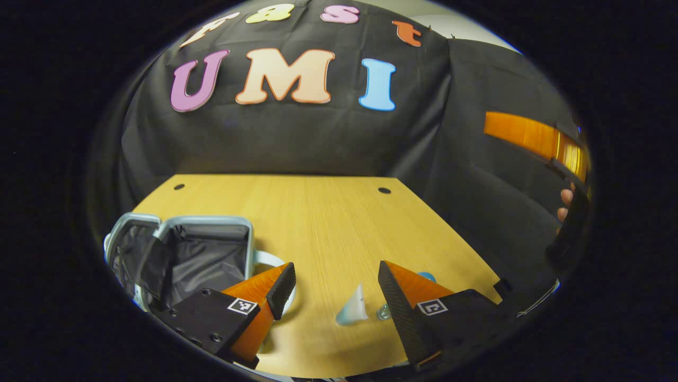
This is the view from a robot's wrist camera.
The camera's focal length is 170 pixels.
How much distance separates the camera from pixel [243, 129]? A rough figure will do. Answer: 0.50 m
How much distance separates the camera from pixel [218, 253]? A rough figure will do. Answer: 0.26 m
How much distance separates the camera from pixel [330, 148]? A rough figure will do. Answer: 0.63 m
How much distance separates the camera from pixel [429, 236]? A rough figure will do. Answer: 0.42 m
